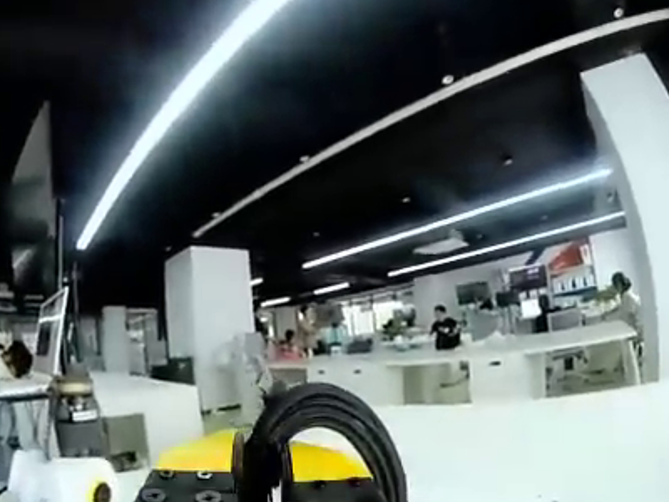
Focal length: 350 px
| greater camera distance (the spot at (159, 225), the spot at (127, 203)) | The spot at (159, 225) |
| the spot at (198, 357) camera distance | 4.2 m |
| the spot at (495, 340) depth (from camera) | 3.0 m |
